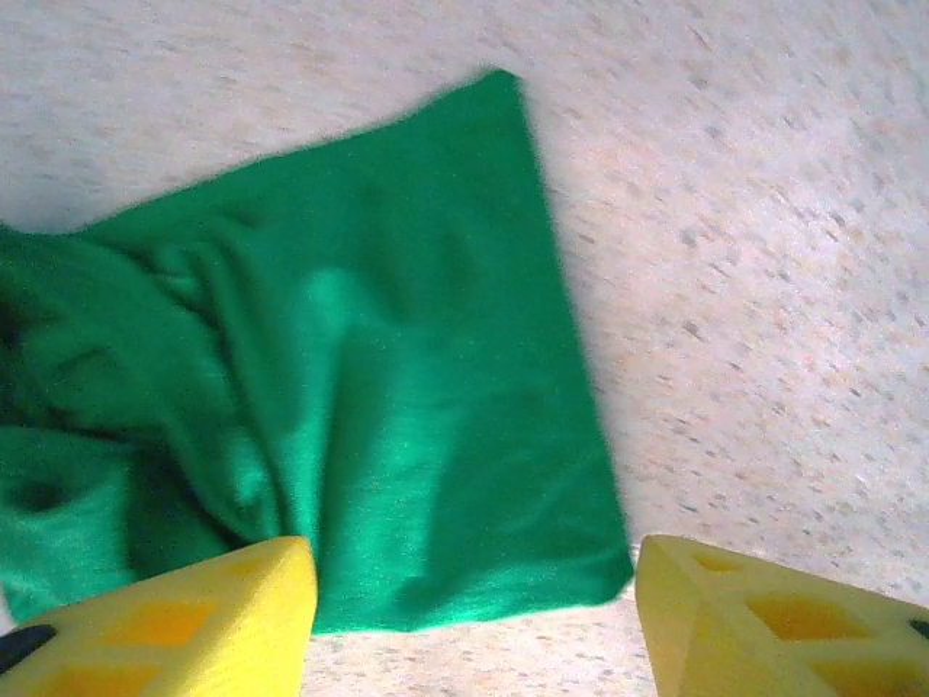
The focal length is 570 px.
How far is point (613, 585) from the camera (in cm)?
20.3
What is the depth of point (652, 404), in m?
0.21
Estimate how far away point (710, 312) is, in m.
0.20
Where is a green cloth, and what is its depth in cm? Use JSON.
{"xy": [317, 341], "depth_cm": 18.2}
